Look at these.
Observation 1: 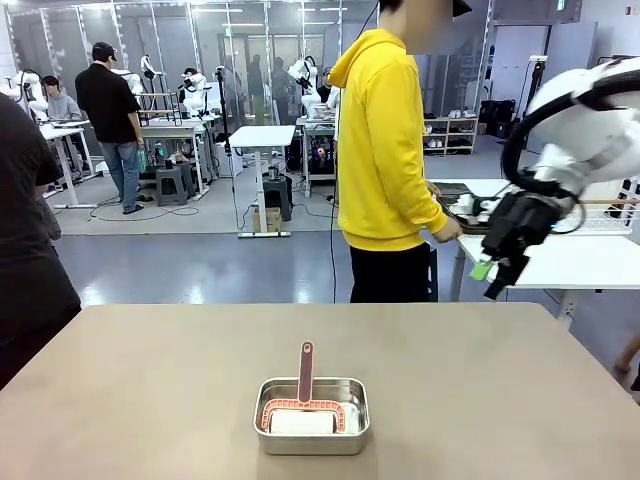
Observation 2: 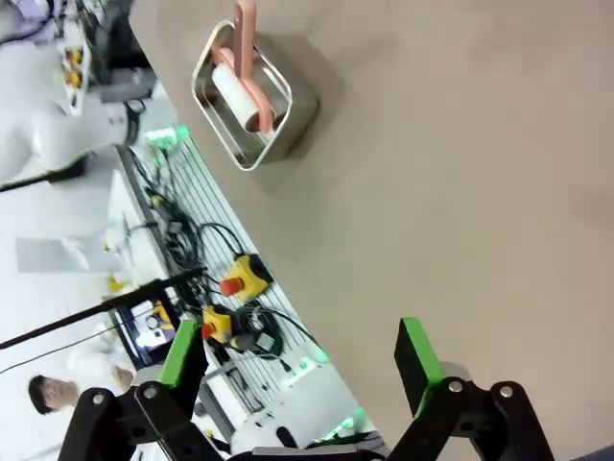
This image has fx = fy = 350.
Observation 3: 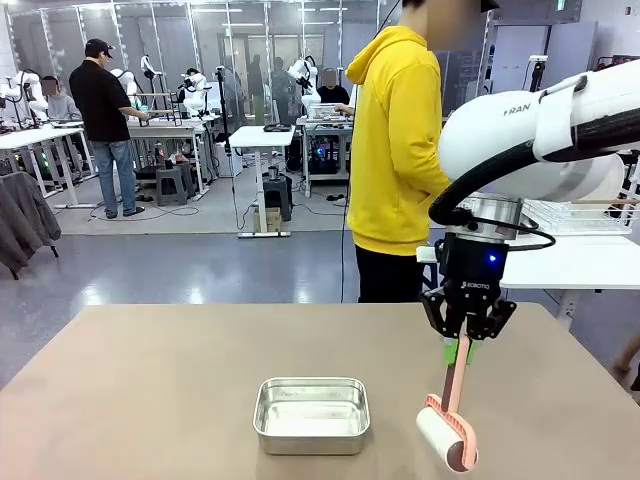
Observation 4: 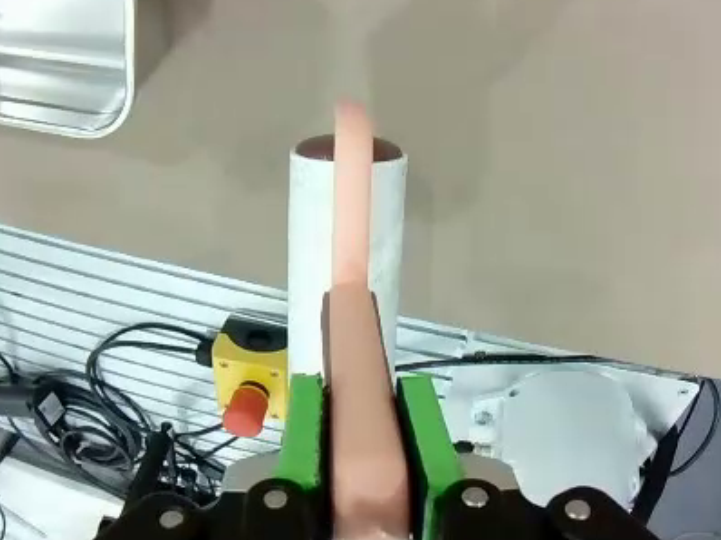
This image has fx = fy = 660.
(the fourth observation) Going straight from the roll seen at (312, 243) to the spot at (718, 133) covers 20.6 centimeters.
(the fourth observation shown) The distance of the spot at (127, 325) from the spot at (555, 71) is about 53.7 centimeters.
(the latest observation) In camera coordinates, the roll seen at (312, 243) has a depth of 22.0 centimeters.
